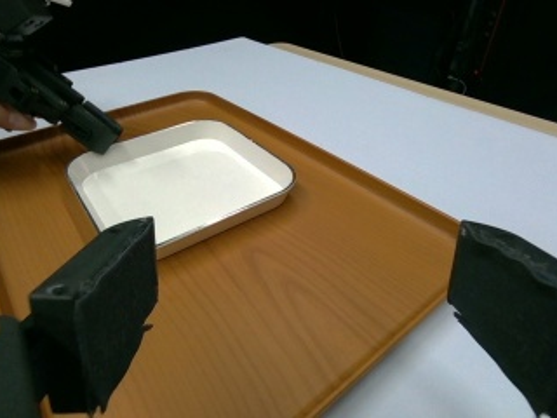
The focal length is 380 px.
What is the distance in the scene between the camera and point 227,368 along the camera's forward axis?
192mm

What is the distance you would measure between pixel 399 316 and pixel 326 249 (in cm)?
6.5

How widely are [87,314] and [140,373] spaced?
0.148 metres

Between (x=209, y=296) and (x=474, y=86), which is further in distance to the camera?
(x=474, y=86)

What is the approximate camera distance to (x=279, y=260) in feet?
0.822

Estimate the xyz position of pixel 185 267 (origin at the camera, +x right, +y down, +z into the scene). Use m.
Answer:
(-0.061, 0.038, 0.245)

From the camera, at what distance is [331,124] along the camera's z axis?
1.394 feet

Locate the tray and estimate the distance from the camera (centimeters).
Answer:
(368, 235), 27.1 centimeters

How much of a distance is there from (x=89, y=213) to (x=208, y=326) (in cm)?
13.6

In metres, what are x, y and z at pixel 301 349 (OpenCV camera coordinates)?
(0.012, 0.074, 0.200)

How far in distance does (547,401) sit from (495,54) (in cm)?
174.9

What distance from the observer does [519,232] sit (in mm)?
283

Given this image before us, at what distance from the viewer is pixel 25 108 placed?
0.278 m

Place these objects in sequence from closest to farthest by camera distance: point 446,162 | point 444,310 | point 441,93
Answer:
point 444,310 → point 446,162 → point 441,93

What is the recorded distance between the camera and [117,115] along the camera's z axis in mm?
419

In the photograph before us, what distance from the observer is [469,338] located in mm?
212

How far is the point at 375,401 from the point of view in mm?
185

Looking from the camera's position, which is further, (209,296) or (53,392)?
(209,296)

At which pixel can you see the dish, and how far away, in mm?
(185, 175), 331 mm
